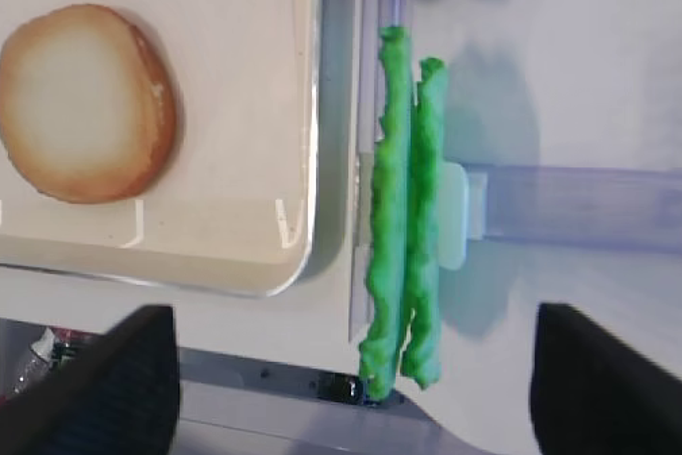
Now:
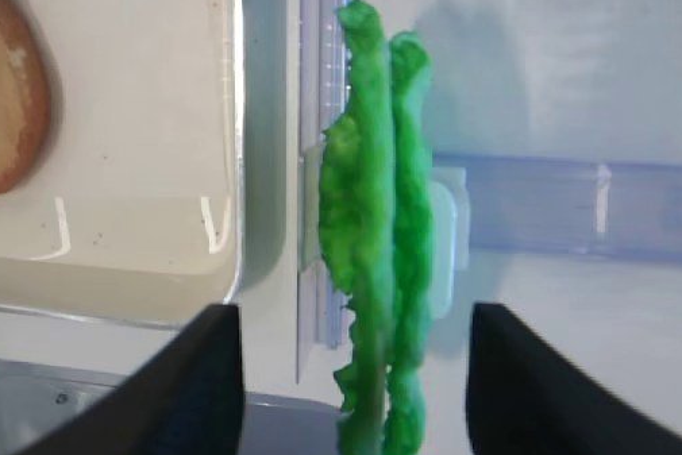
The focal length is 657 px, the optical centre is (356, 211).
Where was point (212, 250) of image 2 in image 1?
[285, 245]
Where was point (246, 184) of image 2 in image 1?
[316, 189]
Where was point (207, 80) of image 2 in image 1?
[291, 109]
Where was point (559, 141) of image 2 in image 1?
[562, 153]
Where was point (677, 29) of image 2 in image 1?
[651, 65]
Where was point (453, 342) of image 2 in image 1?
[478, 323]
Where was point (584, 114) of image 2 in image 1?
[580, 132]
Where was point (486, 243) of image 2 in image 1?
[505, 237]
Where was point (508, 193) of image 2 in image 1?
[522, 196]
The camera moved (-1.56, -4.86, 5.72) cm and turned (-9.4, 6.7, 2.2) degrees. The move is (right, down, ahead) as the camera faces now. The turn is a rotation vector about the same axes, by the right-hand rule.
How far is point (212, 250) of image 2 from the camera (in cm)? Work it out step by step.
Match in image 1: (285, 245)
Lens distortion: small
Corrected for the turn = (285, 245) rotated by (9.4, -6.7, -2.2) degrees = (205, 141)
Parallax in y = 141 - 250 = -109 px
Pixels from centre = 141 - 211 = -70 px
Depth = (focal length * move down - pixels from centre * move ahead) / parallax = (657 * (-4.86) - (-70) * 5.72) / (-109) = (-3193.02 - (-400.4)) / (-109) = -2792.62 / (-109) = 25.6 cm
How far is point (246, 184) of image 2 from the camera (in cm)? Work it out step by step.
Match in image 1: (316, 189)
Lens distortion: small
Corrected for the turn = (316, 189) rotated by (9.4, -6.7, -2.2) degrees = (233, 81)
Parallax in y = 81 - 184 = -103 px
Pixels from centre = 81 - 211 = -130 px
Depth = (focal length * move down - pixels from centre * move ahead) / parallax = (657 * (-4.86) - (-130) * 5.72) / (-103) = (-3193.02 - (-743.6)) / (-103) = -2449.42 / (-103) = 23.8 cm
